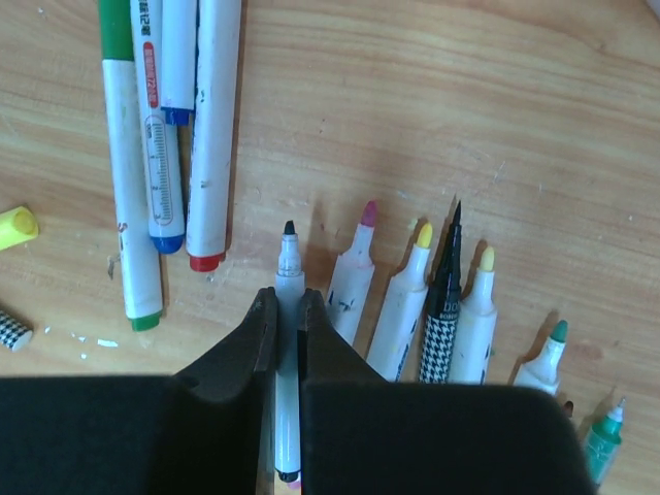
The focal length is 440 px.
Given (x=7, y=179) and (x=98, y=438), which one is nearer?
(x=98, y=438)

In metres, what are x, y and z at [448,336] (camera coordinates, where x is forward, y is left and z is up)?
(0.148, -0.039, -0.029)

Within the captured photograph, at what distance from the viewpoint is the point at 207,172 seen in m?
0.14

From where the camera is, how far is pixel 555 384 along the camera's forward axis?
147 millimetres

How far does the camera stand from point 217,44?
0.13 m

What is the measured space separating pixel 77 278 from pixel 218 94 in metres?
0.09

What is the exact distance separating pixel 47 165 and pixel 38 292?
52 mm

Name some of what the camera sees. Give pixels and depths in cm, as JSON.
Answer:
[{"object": "uncapped grey pen", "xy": [289, 263], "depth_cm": 13.2}]

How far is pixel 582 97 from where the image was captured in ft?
0.43

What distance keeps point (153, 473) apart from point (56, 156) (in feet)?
0.52

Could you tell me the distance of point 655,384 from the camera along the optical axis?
5.97 inches

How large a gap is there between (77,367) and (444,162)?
163 millimetres

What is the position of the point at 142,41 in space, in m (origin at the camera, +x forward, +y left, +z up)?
(0.130, 0.056, 0.062)

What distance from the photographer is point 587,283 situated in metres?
0.14

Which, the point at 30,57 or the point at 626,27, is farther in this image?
the point at 30,57

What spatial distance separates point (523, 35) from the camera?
0.422 feet

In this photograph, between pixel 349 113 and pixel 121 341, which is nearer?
pixel 349 113

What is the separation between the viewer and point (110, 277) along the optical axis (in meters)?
0.17
